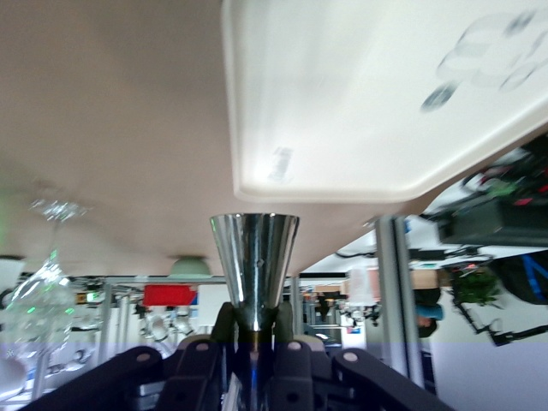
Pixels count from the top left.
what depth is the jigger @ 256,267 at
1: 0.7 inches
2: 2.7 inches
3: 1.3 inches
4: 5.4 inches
4

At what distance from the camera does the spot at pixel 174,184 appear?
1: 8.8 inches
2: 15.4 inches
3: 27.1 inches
2

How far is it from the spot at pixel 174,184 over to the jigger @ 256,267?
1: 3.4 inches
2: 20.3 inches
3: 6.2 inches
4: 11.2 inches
4

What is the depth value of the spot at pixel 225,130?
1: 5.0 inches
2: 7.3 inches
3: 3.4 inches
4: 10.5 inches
4

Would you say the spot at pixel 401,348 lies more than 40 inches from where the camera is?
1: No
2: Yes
1

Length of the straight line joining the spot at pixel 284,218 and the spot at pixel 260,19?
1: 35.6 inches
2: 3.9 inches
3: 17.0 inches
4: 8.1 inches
2

